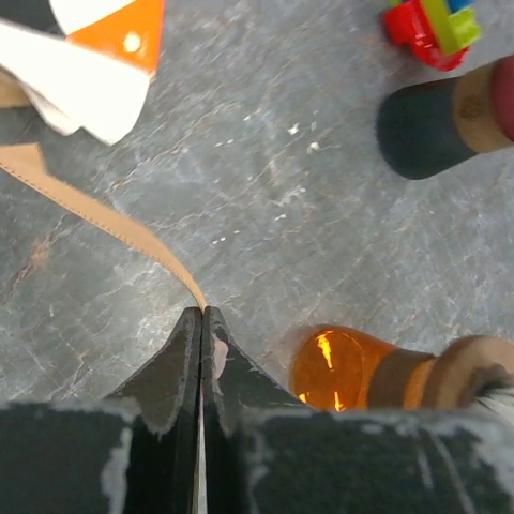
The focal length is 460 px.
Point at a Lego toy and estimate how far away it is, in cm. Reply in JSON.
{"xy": [432, 26], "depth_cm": 43.6}
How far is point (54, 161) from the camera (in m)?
0.30
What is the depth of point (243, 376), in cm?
8.9
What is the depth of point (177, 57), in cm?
34.7
